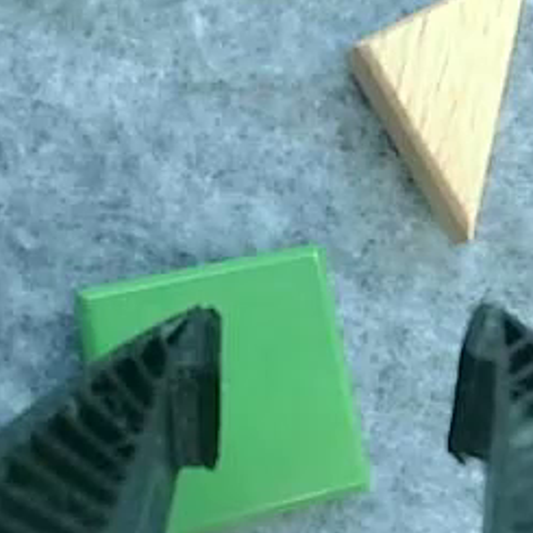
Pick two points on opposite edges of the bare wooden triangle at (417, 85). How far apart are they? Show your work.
Real span ≈ 2.3 cm
Edge pixels: (353, 73), (501, 102)
Apparent span = √((501 − 353)² + (102 − 73)²) = 151 px
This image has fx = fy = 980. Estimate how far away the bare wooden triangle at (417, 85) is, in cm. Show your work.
Depth = focal length × real span / apparent span = 980 × 2.3 / 151 = 14.9 cm
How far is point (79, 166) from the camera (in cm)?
14.5
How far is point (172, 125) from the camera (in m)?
0.150
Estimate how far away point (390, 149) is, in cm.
15.7
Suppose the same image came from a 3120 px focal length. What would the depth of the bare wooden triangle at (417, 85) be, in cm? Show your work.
Depth = focal length × real span / apparent span = 3120 × 2.3 / 151 = 47.5 cm
